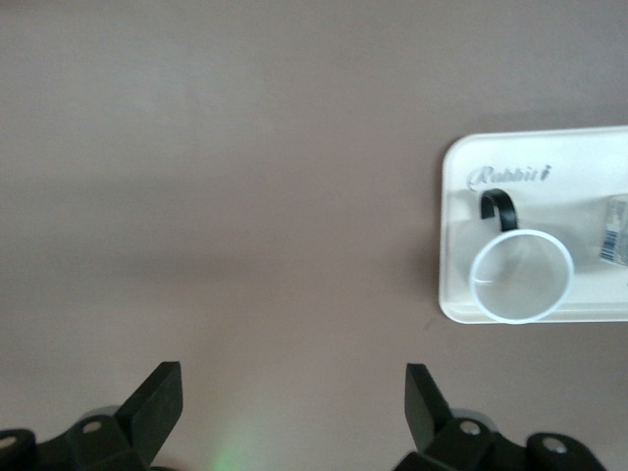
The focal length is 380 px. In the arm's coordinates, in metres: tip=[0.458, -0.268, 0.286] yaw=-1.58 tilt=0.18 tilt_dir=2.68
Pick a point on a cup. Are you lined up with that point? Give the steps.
Cup: pixel (519, 276)
Spot straight below the gripper: (327, 230)
Gap right in the picture ≈ 0.218 m
Gap up in the picture ≈ -0.049 m
Picture right, in the arm's axes = (cos(yaw), sin(yaw)) = (cos(-1.58), sin(-1.58)) = (-0.009, -1.000)
Picture up, in the arm's axes = (-sin(yaw), cos(yaw)) = (1.000, -0.009)
Move = gap right × picture right + gap up × picture up = 0.218 × (-0.009, -1.000) + (-0.049) × (1.000, -0.009) = (-0.051, -0.218) m
Target = tip + move = (0.458, -0.268) + (-0.051, -0.218) = (0.407, -0.486) m
Distance to move = √((-0.051)² + (-0.218)²) = 0.224 m
Lined up (within 0.02 m)? 0.224 ≥ 0.02, so no
